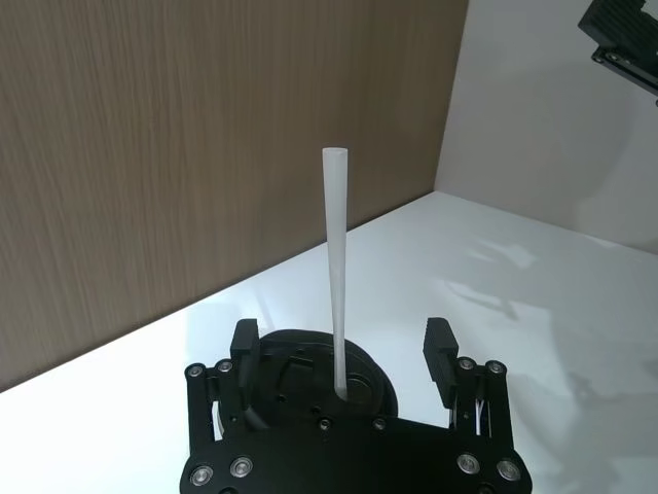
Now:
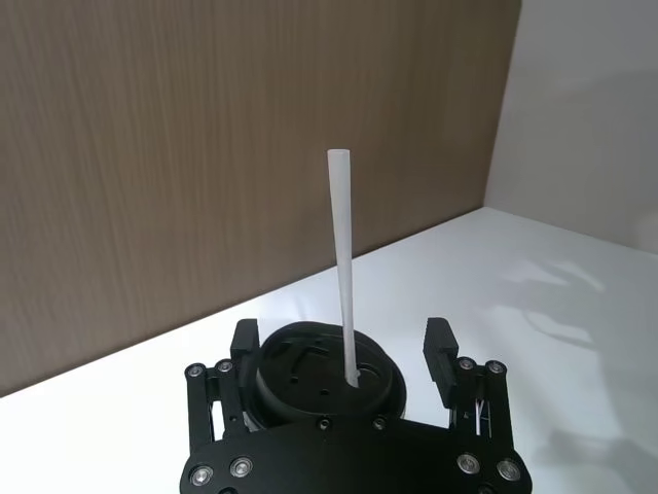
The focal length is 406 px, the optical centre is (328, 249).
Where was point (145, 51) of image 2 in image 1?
[79, 20]
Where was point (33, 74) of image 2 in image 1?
out of view
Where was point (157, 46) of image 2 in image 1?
[94, 14]
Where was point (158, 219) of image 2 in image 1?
[103, 215]
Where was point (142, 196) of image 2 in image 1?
[82, 188]
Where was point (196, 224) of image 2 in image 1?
[146, 219]
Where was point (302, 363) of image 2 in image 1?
[288, 377]
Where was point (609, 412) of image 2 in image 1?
[567, 391]
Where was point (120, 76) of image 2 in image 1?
[49, 48]
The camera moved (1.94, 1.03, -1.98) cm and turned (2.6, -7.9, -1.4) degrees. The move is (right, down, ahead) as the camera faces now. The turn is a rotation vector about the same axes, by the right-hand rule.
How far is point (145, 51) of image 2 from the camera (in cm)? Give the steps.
Match in image 1: (79, 20)
Lens distortion: small
Without the rotation = (79, 20) rotated by (-2.6, 7.9, 1.4) degrees = (160, 53)
Shift in x = 160 - 145 = 15 px
Pixels from centre = 160 - 328 = -168 px
Depth = (focal length × move right - pixels from centre × move ahead) / shift = (406 × 1.94 - (-168) × (-1.98)) / 15 = (787.64 - 332.64) / 15 = 455 / 15 = 30.3 cm
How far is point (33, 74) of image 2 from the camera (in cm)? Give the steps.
Match in image 1: out of view, so can't triangulate
Depth ≈ 27.0 cm
